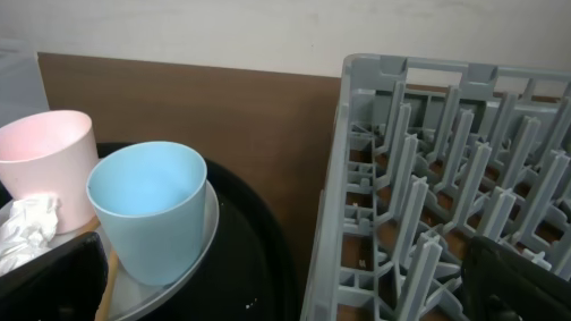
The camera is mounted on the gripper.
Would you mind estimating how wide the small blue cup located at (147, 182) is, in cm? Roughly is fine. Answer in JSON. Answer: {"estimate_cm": 7}
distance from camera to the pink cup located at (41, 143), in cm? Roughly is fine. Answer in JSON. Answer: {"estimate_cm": 31}
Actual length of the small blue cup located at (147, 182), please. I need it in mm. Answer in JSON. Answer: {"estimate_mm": 97}
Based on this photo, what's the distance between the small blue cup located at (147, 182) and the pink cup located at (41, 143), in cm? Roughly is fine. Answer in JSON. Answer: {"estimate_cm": 11}
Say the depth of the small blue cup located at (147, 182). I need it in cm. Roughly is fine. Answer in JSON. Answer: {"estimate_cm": 28}
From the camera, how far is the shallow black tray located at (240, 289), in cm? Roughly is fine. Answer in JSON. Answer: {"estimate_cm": 27}
